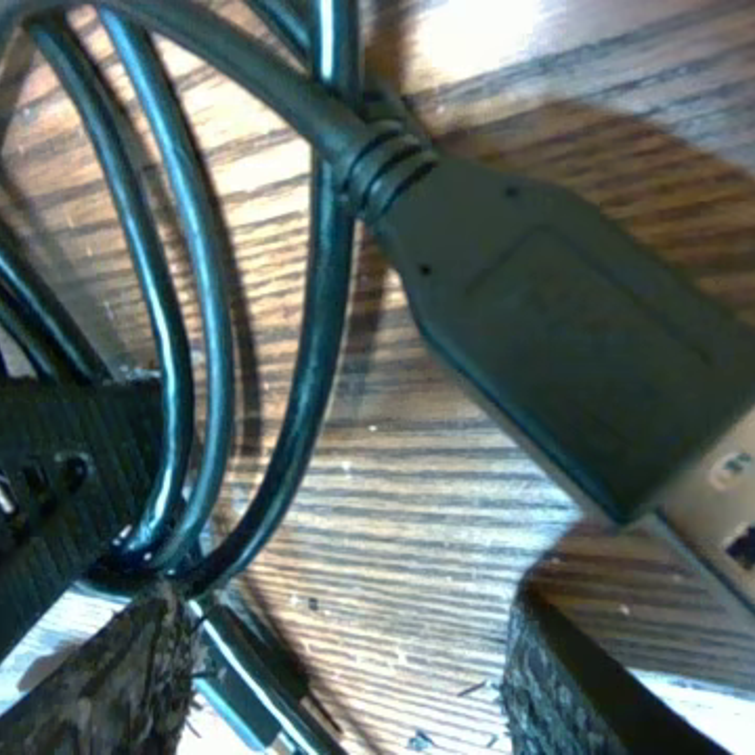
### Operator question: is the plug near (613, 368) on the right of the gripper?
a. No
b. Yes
b

